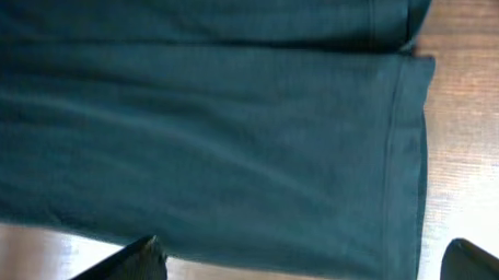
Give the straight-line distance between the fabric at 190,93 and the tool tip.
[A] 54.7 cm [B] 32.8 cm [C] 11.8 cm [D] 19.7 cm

D

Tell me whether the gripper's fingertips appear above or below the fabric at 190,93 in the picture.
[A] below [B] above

A

